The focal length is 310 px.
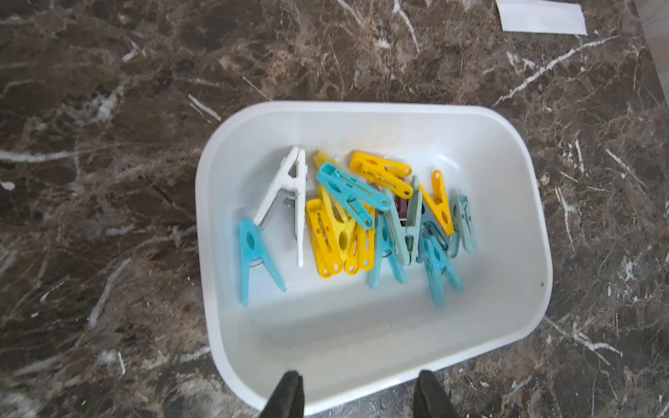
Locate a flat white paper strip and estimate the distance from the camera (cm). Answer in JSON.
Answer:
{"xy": [541, 15], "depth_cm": 36.5}

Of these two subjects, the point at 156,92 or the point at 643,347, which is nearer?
the point at 156,92

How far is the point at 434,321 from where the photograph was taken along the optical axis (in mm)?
251

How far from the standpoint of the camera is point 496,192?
0.264 m

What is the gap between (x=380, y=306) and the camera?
0.816 feet

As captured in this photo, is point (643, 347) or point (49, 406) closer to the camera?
point (49, 406)

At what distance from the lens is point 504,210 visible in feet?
0.851

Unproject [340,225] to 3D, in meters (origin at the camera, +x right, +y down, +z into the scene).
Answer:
(0.006, 0.012, 0.233)

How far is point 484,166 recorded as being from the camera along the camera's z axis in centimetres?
26.8

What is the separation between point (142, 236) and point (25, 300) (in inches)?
2.57

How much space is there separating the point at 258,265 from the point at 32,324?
12.7cm

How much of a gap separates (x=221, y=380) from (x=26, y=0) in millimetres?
262

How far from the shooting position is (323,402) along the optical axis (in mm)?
163

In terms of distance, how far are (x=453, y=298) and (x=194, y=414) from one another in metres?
0.212

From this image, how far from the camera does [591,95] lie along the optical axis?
0.376 m

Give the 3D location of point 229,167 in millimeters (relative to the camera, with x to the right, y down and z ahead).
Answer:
(-65, -24, 200)

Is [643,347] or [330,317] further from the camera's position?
[643,347]

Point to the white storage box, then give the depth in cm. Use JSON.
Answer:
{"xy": [350, 339], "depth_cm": 23.3}

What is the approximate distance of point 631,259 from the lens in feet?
1.160
